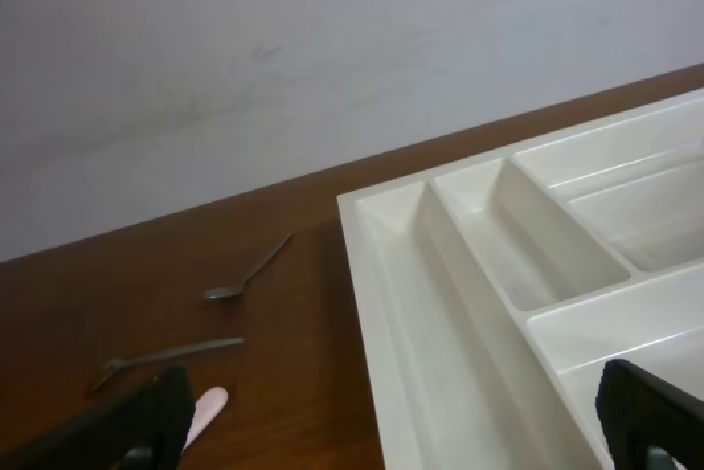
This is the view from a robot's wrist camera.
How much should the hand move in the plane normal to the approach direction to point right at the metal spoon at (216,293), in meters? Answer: Left by 0.180 m, down by 0.167 m
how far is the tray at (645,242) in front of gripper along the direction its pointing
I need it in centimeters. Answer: 24.8 cm
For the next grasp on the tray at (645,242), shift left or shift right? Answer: Right
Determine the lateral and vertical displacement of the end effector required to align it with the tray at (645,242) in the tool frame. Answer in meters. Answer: Right by 0.207 m, down by 0.093 m
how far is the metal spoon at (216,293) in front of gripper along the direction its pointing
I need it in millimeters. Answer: 282 mm
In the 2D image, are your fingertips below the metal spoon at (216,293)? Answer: Yes
